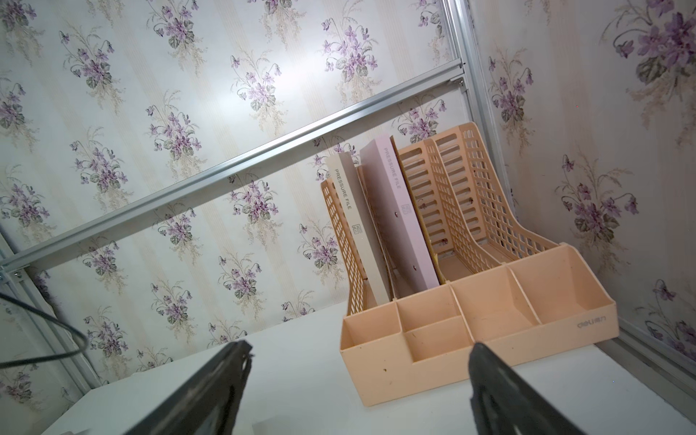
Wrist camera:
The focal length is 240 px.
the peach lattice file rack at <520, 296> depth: 315 millimetres.
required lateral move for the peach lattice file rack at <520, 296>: Right.
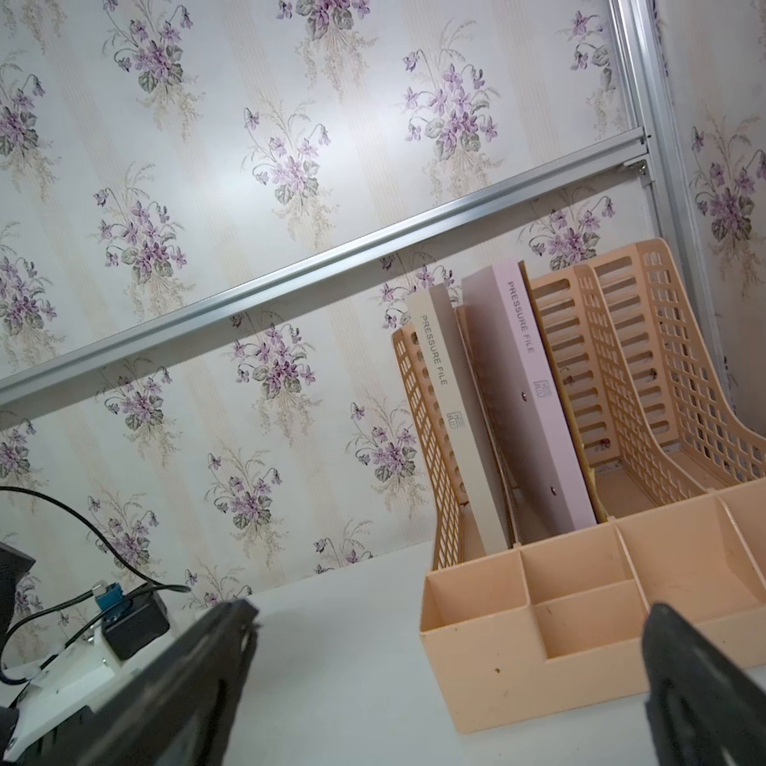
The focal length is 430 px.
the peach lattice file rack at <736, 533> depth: 313 millimetres.
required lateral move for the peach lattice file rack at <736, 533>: Right.
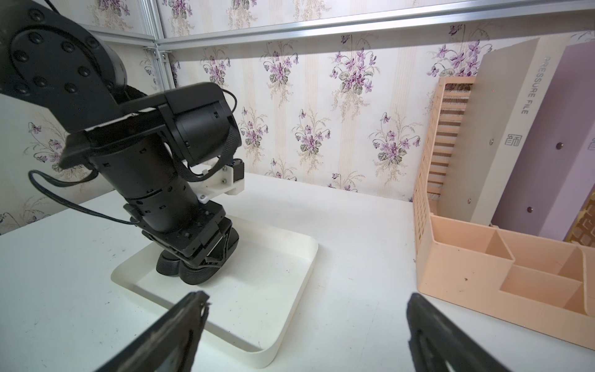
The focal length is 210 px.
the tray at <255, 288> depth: 321 millimetres.
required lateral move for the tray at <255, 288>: Left.
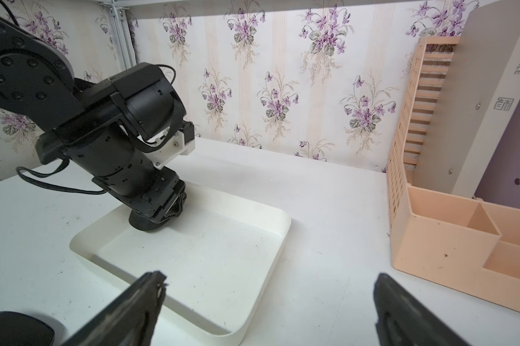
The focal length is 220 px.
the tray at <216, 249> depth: 336 millimetres.
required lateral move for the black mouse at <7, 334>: Left.
